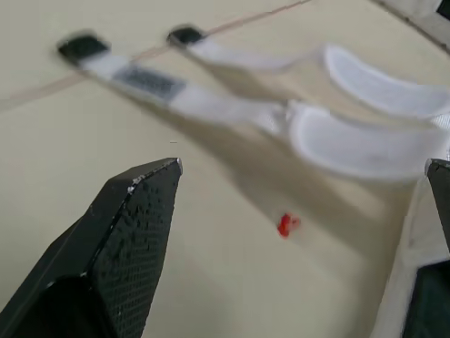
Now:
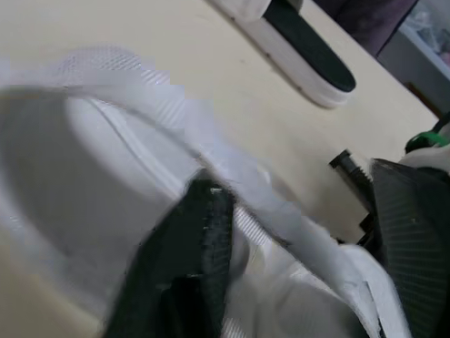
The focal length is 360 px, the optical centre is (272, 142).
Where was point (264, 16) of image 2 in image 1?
[437, 12]
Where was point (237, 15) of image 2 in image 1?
[411, 15]
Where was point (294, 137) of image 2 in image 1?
out of view
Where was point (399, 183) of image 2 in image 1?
on the gripper
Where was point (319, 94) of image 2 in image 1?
out of view
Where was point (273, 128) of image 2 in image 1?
out of view
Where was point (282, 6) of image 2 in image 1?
out of view
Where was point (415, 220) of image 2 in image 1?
on the gripper
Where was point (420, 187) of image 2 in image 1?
on the gripper
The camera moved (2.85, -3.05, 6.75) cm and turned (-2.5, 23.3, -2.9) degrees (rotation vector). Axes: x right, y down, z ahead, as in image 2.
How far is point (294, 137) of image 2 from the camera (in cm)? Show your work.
Same point in image 1: out of view, so can't triangulate
Depth ~ 29.7 cm
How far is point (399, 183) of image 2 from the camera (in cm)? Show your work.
Same point in image 1: it moves with the camera, so can't triangulate
Depth ~ 8.5 cm
